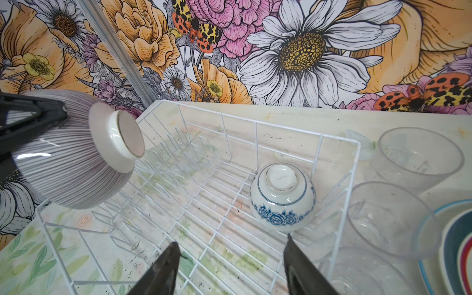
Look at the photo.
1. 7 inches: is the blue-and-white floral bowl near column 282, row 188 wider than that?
No
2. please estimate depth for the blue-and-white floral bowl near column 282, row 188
Around 24.6 centimeters
